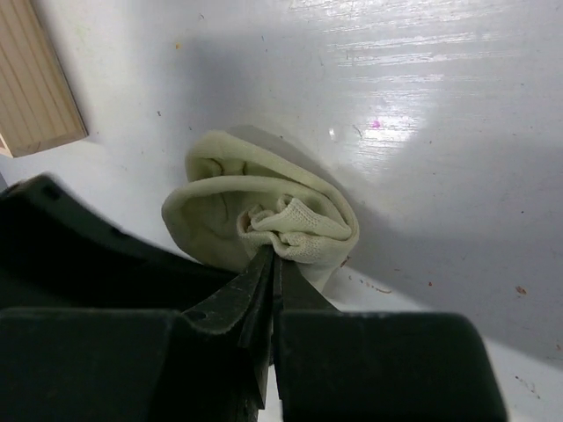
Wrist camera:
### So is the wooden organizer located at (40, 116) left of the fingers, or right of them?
left

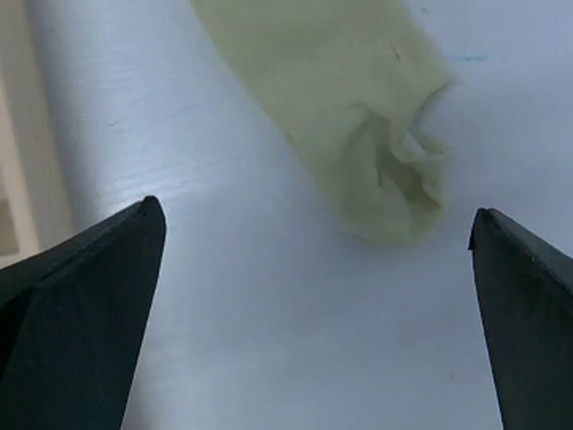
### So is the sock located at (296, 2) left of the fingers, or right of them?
left

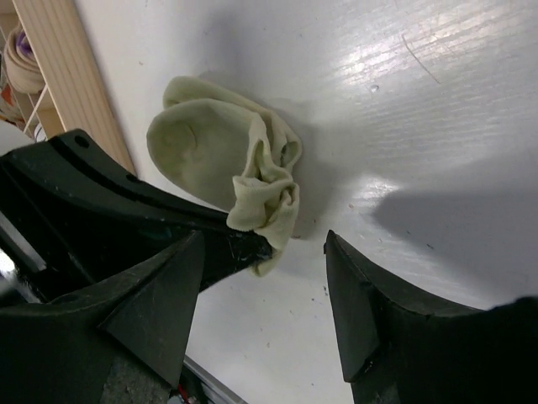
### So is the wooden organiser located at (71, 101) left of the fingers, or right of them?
left

